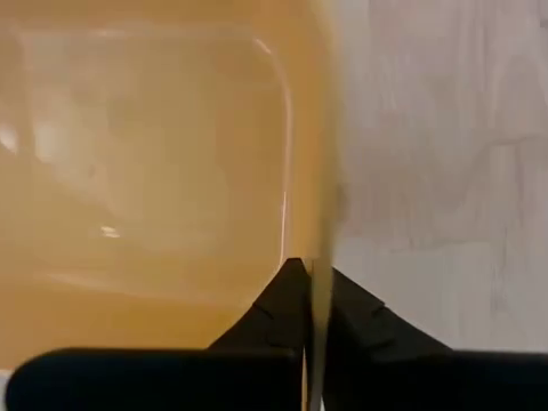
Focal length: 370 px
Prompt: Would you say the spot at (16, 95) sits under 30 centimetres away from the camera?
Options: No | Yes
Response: Yes

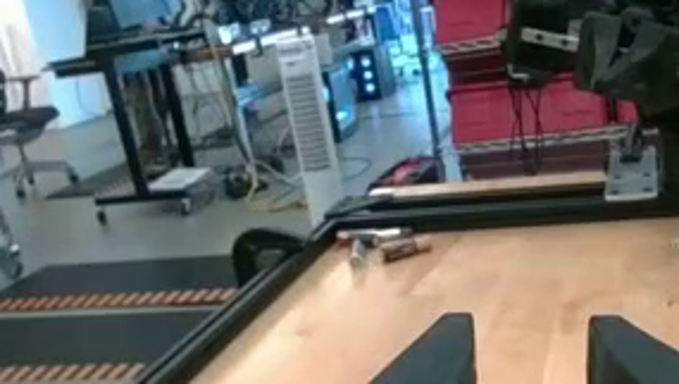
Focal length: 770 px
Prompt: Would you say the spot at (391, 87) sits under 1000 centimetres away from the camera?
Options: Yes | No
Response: Yes

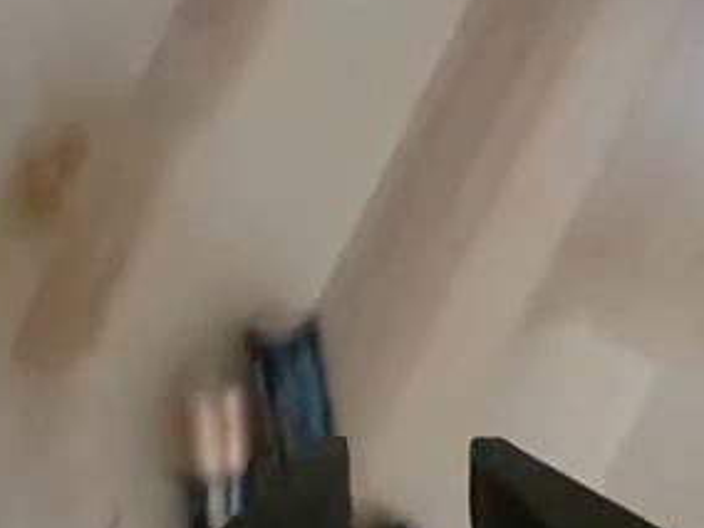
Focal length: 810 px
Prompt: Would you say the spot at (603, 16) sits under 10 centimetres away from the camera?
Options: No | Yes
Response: No

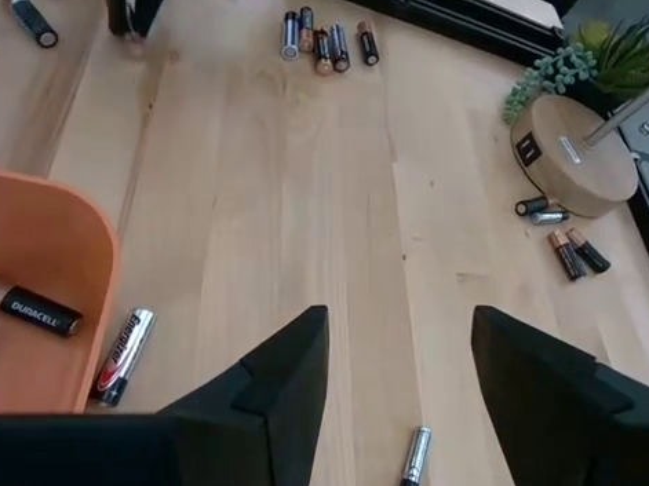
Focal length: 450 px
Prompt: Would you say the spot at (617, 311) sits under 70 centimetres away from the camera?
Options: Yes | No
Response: Yes

